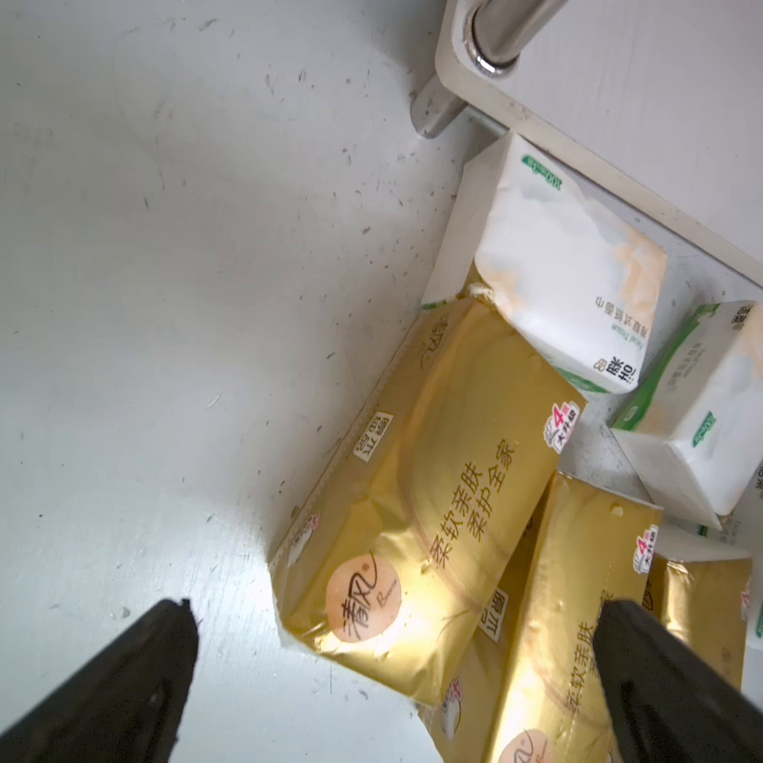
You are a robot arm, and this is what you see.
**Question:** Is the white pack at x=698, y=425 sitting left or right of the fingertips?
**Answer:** Right.

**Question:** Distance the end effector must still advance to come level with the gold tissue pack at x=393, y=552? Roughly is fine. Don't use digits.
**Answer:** Sixty-two millimetres.

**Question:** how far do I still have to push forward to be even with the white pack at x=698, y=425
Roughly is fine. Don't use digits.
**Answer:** One hundred seventy-six millimetres.

